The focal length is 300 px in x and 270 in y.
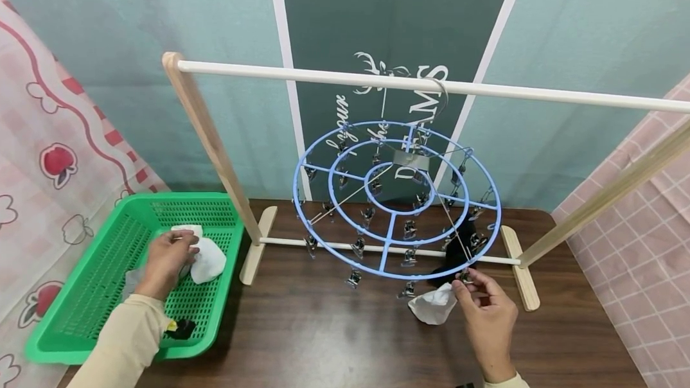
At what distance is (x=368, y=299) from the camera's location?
1.972ft

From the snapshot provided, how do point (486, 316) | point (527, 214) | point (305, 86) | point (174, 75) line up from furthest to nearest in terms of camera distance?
point (527, 214) > point (305, 86) > point (486, 316) > point (174, 75)

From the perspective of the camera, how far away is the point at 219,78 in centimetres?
49.8

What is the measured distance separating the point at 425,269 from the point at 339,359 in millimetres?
266

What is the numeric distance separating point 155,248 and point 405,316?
0.463 metres

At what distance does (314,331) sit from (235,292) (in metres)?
0.185

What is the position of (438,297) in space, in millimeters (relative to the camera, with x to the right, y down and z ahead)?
(142, 173, 441)

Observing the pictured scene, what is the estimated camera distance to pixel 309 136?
0.602m

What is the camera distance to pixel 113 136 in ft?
1.900

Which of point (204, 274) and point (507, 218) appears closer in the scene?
point (204, 274)

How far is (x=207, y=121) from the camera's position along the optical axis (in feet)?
1.326

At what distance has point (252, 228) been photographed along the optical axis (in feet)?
2.029

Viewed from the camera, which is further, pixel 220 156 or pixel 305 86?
pixel 305 86

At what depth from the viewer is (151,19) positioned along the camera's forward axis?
16.61 inches

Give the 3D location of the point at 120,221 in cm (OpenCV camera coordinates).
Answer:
(-45.3, 6.2, 61.2)

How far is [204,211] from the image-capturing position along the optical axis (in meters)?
0.709

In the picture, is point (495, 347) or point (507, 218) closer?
point (495, 347)

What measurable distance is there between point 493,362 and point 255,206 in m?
0.591

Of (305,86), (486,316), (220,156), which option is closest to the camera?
(486,316)

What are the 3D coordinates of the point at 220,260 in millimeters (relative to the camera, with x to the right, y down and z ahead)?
(-266, 157, 640)

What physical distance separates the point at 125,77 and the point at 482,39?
579 millimetres

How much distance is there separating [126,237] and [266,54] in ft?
1.628

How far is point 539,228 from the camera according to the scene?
0.720 meters
